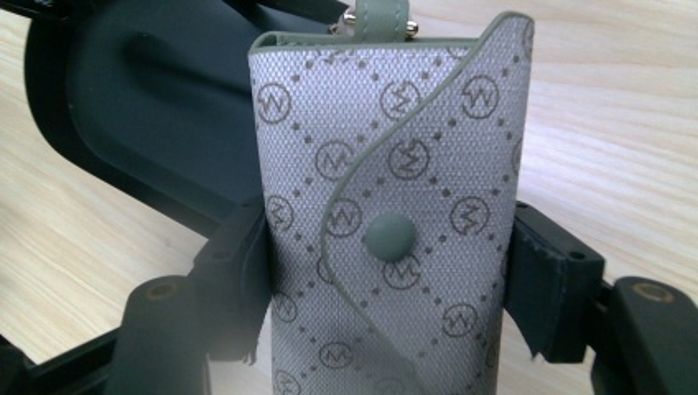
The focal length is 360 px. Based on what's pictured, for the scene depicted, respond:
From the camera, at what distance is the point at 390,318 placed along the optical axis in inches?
3.18

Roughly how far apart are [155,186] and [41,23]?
0.145 m

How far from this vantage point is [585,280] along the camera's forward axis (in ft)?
0.220

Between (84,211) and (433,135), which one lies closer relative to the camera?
(433,135)

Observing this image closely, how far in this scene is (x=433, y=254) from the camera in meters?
0.077

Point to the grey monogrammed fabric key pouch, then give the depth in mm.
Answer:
(387, 204), 75 mm

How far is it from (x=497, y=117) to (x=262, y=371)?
0.227 metres

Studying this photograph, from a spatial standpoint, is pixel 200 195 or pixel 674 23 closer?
pixel 674 23

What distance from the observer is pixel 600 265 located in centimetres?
6.6

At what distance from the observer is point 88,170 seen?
0.250 meters

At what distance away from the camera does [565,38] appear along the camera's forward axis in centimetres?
18.6

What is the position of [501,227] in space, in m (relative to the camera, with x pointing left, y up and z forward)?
(-0.033, -0.007, 0.078)

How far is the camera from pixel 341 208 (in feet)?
0.248

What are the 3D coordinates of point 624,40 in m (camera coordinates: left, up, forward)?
(-0.139, 0.079, 0.179)

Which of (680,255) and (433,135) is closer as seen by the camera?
(433,135)

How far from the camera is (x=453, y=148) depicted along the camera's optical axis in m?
0.071

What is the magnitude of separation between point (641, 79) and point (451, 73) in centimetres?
17.0
